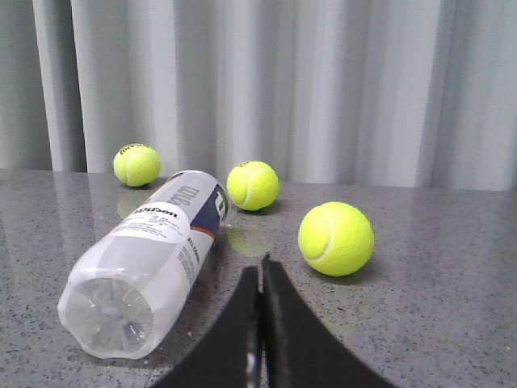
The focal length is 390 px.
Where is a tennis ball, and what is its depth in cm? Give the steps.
Location: (253, 185)
Edge pixels: (227, 185), (279, 185)
Size in pixels = 279 − 227 = 52 px
True size ≈ 6.8 cm
Depth = focal length × true size ÷ size in pixels = 390 × 6.8 ÷ 52 = 51.0 cm
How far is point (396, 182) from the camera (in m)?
0.657
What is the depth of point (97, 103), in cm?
66.1
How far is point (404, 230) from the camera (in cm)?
46.4
